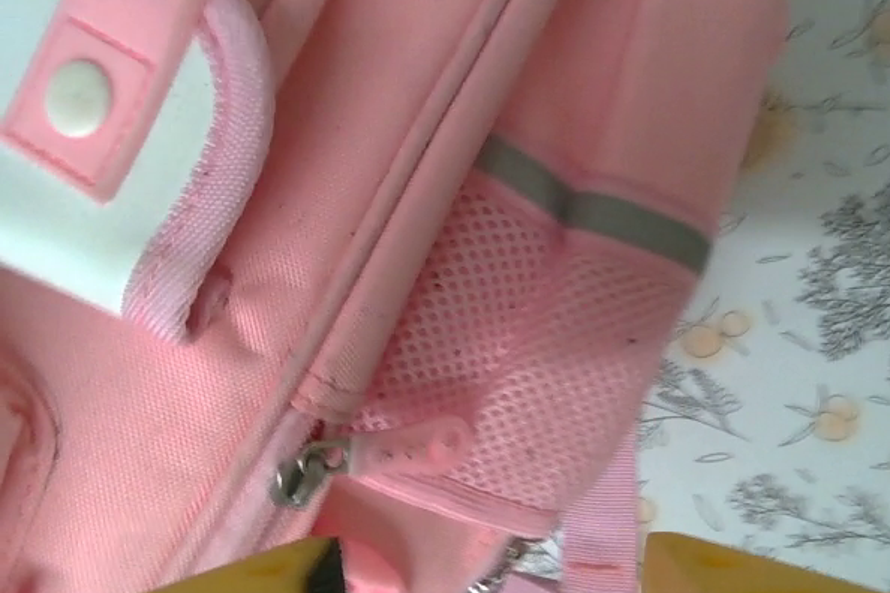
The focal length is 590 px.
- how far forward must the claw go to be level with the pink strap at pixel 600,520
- ~8.5cm
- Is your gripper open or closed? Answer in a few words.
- It is open
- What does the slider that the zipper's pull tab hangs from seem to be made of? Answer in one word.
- Metal
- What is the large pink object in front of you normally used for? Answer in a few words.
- Carrying belongings
